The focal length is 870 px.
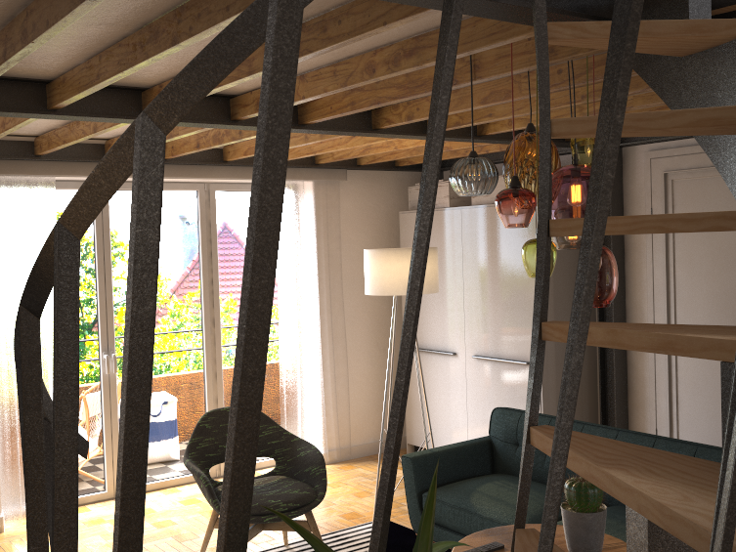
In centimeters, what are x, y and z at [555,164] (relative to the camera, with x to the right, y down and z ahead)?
(71, -42, 328)

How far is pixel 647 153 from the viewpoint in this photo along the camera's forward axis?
576cm

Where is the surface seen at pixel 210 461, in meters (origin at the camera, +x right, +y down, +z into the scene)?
(-0.87, 1.03, 4.79)

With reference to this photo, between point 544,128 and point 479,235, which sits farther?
point 479,235

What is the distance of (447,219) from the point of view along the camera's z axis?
6580 mm

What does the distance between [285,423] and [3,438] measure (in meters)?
2.06

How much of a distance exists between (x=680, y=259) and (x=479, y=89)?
2.29m

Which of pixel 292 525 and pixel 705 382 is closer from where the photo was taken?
pixel 292 525

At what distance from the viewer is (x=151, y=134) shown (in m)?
1.13

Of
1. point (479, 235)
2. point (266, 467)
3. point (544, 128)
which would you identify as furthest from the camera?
point (266, 467)

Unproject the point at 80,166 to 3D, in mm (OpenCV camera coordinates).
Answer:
(-1884, -718, 5656)

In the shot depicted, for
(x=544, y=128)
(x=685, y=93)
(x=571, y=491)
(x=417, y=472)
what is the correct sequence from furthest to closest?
1. (x=417, y=472)
2. (x=571, y=491)
3. (x=685, y=93)
4. (x=544, y=128)

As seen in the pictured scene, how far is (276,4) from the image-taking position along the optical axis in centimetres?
102

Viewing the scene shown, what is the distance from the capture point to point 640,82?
3.82m

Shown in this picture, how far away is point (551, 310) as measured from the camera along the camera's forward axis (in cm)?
593

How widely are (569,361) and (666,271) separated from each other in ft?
16.4

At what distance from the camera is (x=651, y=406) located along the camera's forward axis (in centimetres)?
583

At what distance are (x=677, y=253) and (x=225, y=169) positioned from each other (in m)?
3.17

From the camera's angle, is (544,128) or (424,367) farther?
(424,367)

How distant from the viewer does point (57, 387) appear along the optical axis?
132 cm

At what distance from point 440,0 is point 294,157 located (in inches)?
162

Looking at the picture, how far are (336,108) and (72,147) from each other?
2.25 meters

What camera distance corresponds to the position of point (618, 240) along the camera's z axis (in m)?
5.93
